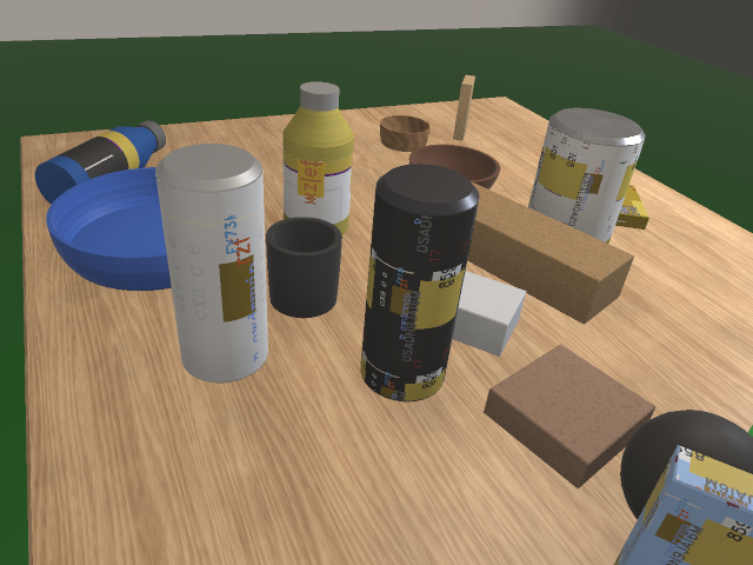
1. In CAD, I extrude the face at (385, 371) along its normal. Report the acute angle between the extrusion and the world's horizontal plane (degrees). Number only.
0
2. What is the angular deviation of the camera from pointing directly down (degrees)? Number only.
55
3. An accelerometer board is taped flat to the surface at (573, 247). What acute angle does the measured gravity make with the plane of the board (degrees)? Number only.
90
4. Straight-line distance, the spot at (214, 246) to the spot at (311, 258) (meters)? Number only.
0.096
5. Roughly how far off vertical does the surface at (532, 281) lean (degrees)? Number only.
0
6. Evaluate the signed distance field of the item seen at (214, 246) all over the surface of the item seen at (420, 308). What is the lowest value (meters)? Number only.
0.059
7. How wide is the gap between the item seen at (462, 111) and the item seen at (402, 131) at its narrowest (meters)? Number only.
0.036
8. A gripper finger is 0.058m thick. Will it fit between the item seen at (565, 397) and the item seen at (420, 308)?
no
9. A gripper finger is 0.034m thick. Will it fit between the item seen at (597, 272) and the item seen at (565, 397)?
yes
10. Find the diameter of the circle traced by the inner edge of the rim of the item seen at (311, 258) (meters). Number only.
0.044
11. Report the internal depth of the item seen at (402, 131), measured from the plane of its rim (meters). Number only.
0.020
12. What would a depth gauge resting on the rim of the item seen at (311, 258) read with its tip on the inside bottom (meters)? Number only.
0.050
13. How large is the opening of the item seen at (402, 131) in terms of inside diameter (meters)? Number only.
0.054
